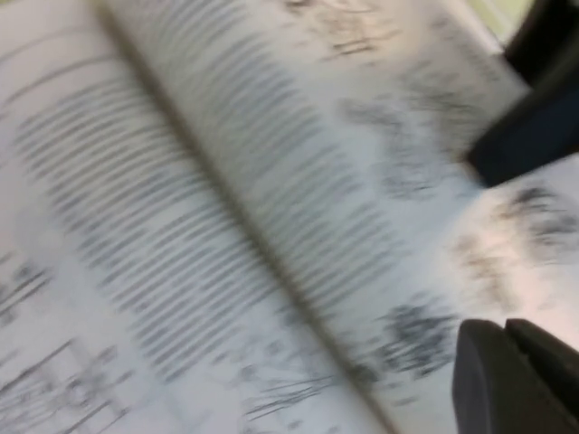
Prompt: Am I right that point (91, 104) is closer to the camera than point (471, 364), or not? True or false?
Response: False.

Prompt: Am I right that point (526, 84) is closer to the camera than point (570, 148), or not? True or false?
Response: False.

Prompt: Am I right that point (60, 277) is closer to the camera than point (500, 339), or not? True or false?
Response: False.

Prompt: Give the depth of the blurred book at (181, 226) relative to the camera. Use a full sentence.
Response: From the viewpoint of this photo, the blurred book at (181, 226) is 25.0 cm away.

